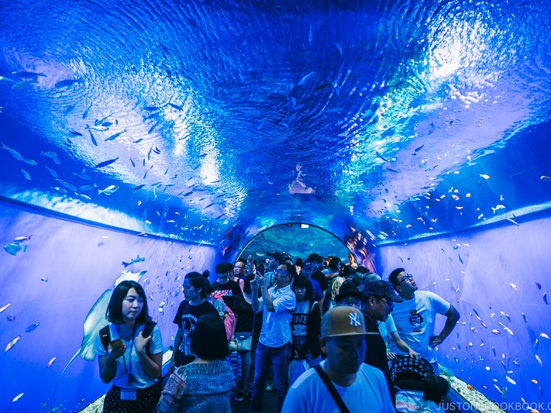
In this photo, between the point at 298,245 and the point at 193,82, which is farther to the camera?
the point at 298,245

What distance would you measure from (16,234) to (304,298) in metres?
4.31

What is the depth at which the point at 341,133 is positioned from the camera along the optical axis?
6.30m

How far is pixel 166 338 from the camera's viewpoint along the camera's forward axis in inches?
385

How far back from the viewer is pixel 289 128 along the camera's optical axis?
6.11 metres

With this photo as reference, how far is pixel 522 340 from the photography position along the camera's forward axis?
224 inches

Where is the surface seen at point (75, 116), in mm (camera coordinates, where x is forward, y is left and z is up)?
(4280, 2859, 1284)

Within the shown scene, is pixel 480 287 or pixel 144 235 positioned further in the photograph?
pixel 144 235

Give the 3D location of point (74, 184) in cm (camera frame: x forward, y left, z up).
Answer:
(528, 356, 38)

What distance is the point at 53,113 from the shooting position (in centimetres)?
405

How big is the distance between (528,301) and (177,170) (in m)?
7.30

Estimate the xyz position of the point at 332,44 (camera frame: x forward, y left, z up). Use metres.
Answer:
(3.83, -0.69, 1.99)

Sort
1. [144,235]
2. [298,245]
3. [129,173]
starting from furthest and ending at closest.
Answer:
[298,245], [144,235], [129,173]

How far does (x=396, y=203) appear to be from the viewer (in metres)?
10.0

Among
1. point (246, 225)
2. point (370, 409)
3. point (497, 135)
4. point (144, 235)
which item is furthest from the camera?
point (246, 225)

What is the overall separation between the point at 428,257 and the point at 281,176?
17.2 feet

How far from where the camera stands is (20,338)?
424 centimetres

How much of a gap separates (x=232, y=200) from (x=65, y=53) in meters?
7.76

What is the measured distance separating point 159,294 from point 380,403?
911cm

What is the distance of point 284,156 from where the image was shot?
760cm

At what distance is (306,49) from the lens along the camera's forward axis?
3.90 m

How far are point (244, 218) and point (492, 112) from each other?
11.0m

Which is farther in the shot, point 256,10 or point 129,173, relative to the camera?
point 129,173
